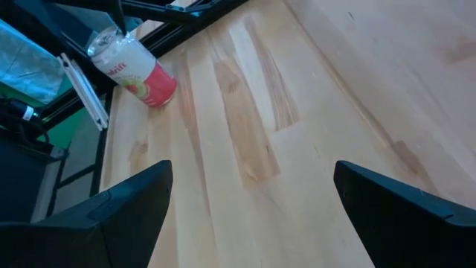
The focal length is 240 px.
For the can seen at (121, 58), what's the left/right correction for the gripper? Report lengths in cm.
16.2 cm left
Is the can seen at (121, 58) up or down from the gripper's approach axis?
up
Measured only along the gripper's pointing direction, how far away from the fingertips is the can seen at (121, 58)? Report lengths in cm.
23.4 cm
